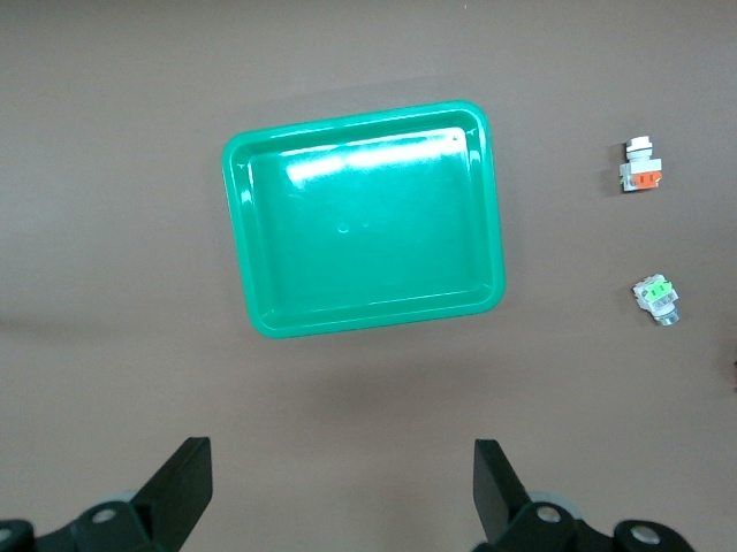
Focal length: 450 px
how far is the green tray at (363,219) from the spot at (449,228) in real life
0.113 metres
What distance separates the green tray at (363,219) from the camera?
0.582 metres
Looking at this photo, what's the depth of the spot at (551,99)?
0.554 metres
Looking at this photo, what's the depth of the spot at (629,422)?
0.613 metres
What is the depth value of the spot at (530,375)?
0.607 metres
